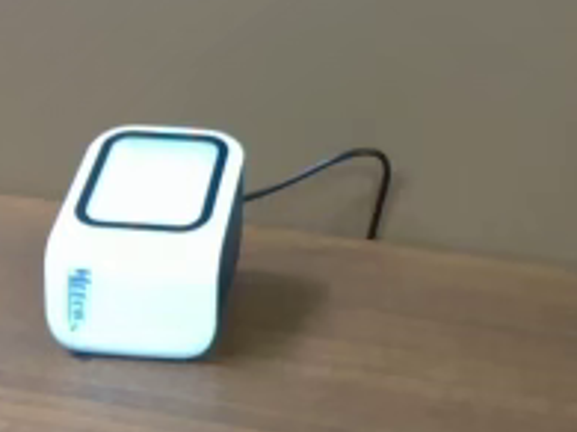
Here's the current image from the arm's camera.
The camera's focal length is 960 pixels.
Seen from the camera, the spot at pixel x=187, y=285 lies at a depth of forty-eight centimetres.
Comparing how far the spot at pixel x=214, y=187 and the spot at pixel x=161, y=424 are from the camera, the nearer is the spot at pixel x=161, y=424.
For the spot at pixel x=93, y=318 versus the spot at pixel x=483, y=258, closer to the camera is the spot at pixel x=93, y=318.
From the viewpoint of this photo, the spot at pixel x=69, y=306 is fifty centimetres away.
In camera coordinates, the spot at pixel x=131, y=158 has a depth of fifty-four centimetres.
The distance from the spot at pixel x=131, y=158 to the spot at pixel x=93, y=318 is ten centimetres.
